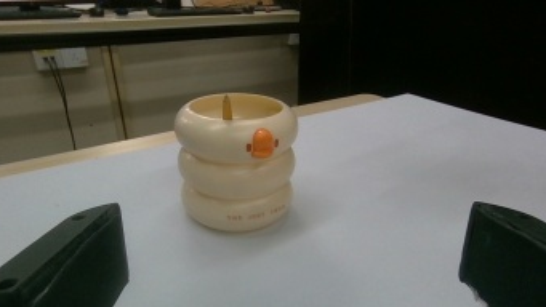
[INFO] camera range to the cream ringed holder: 0.261 meters
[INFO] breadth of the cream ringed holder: 0.096 meters
